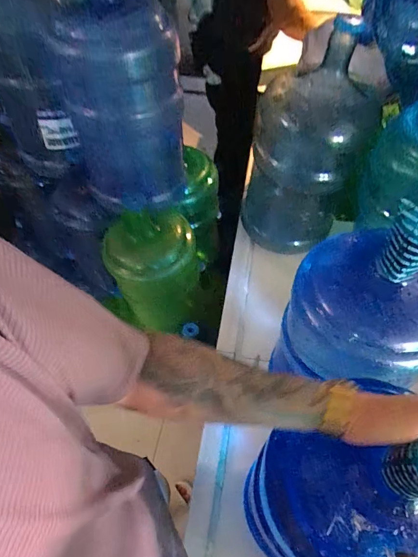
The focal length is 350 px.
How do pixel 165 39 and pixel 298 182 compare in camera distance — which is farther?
pixel 298 182

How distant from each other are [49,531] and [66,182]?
1004 mm

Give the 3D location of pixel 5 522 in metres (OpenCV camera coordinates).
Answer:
(-0.106, 0.127, 0.156)

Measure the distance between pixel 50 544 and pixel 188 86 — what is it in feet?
8.85

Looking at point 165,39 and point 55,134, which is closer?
point 165,39

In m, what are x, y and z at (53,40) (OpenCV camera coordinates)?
(-0.288, -0.412, 0.760)

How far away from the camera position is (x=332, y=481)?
0.34 m

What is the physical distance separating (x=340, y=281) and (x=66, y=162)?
0.81 m

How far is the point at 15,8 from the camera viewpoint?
0.79m

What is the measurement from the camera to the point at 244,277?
1.03 m

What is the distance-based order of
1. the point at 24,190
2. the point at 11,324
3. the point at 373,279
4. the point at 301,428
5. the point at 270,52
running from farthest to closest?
the point at 270,52, the point at 24,190, the point at 373,279, the point at 301,428, the point at 11,324

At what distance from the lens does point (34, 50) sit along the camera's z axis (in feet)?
2.66

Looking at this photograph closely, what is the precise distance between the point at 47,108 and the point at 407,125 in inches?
31.37

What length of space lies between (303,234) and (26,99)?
0.74 m

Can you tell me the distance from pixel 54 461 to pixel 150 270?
0.75 metres

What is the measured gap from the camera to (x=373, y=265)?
1.671 ft

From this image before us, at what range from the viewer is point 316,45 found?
1104 mm

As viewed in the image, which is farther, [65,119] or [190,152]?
[190,152]

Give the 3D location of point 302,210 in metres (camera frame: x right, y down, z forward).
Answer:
(0.241, -0.152, 0.976)

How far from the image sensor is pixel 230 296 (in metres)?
0.97

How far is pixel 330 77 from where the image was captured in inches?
34.69

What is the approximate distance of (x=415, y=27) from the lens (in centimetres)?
84.6

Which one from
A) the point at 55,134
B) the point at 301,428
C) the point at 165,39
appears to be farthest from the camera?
the point at 55,134
